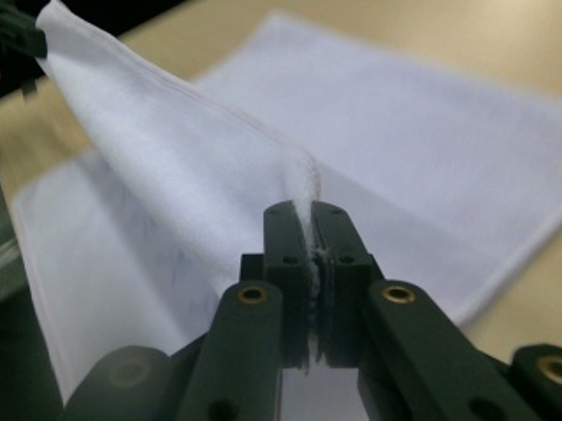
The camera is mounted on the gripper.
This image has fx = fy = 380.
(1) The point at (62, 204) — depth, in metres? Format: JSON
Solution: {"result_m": 0.349}
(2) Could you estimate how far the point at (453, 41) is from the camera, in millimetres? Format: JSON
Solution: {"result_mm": 386}
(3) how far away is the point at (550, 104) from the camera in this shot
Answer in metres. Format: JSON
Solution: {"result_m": 0.300}
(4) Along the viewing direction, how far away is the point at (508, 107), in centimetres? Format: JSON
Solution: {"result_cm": 30.8}
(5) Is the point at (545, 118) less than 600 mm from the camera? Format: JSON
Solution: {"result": true}
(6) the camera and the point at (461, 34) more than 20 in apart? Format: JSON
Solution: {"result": false}
